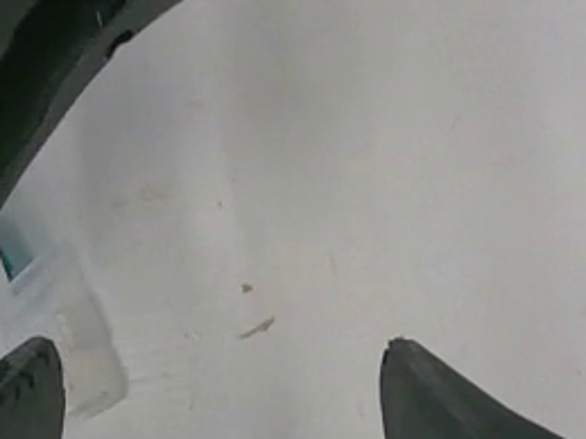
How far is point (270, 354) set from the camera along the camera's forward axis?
1.112ft

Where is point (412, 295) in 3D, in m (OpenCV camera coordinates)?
(0.048, 0.031, 0.356)

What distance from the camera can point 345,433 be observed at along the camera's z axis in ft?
1.105

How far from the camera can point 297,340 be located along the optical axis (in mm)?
342

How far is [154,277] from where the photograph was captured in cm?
33.8

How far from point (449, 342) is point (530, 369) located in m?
0.035

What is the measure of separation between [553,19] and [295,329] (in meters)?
0.185

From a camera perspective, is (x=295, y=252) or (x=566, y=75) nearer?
(x=295, y=252)

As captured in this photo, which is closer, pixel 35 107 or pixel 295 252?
pixel 35 107

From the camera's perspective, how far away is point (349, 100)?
0.373 m

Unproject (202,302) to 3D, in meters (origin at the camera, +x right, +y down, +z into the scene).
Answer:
(-0.035, 0.032, 0.339)

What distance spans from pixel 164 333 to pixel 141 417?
33 millimetres

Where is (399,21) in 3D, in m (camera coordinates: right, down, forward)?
(0.045, -0.085, 0.388)

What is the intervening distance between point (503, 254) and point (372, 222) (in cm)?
5.7

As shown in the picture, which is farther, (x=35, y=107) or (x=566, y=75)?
(x=566, y=75)

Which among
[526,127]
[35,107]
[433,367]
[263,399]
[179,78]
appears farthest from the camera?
[526,127]

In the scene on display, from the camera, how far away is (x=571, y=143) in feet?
1.275

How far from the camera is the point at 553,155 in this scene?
38.6cm

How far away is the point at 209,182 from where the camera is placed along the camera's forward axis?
1.154ft

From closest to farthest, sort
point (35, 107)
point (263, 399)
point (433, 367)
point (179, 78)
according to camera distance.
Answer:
point (433, 367)
point (35, 107)
point (263, 399)
point (179, 78)

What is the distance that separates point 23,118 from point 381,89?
21.1 cm

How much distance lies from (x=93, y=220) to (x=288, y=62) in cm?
10.6

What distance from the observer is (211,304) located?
33.9cm
